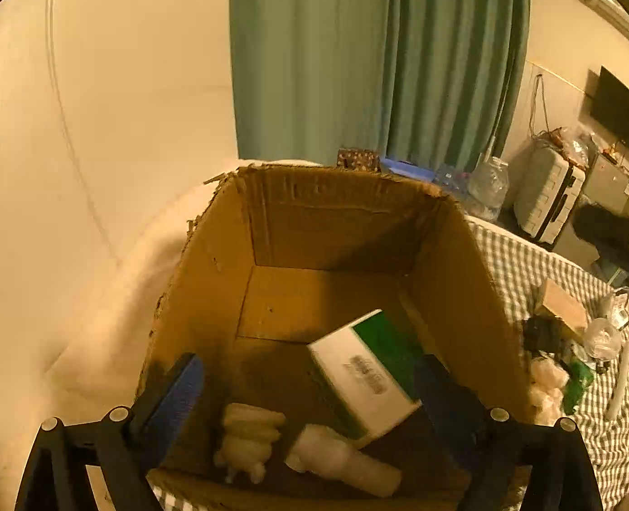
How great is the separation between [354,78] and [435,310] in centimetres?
130.0

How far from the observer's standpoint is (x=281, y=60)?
2.003 ft

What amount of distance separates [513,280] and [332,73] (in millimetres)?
944

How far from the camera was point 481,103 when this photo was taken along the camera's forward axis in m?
1.41

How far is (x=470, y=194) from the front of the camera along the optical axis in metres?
1.36

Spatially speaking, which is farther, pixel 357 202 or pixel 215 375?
pixel 357 202

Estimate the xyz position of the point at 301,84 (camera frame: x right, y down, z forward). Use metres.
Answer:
(-0.036, -0.529, 0.740)

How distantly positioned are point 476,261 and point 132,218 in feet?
1.38

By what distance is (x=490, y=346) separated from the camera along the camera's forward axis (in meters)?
0.16

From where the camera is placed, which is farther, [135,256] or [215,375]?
[135,256]

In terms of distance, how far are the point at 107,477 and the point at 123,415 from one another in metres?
0.03

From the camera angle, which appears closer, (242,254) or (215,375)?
(215,375)

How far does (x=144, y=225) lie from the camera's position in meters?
0.37

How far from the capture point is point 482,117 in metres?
1.47

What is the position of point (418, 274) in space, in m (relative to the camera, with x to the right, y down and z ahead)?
(0.119, 0.021, 0.305)

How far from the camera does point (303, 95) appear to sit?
774 millimetres

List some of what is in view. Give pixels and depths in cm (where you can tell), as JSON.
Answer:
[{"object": "green curtain", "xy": [364, 60], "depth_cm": 118.6}, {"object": "checked cloth", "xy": [541, 267], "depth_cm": 37.1}, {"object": "suitcase", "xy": [545, 195]}, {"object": "white tube", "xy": [622, 381]}, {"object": "open cardboard box", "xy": [468, 277], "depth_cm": 20.3}]

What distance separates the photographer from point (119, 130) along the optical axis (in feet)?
0.89
